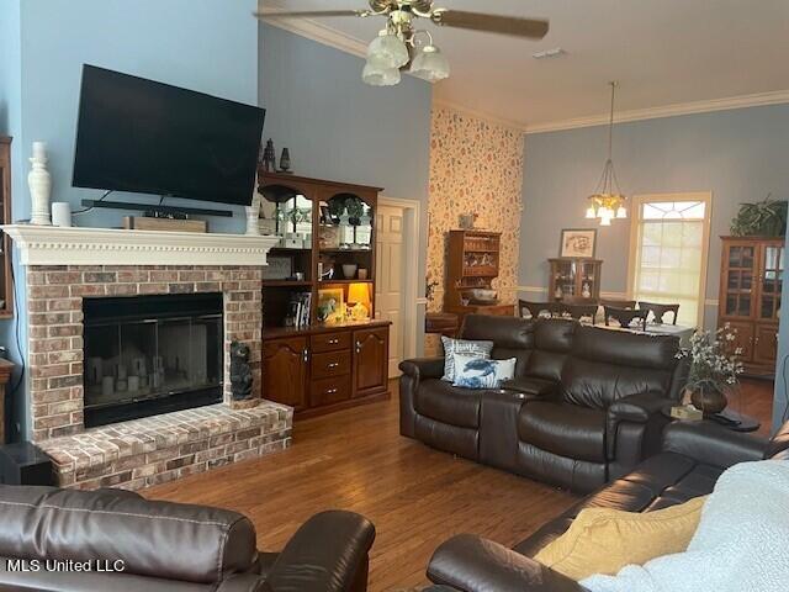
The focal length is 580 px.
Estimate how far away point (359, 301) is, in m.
6.09
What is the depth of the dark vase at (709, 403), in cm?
375.4
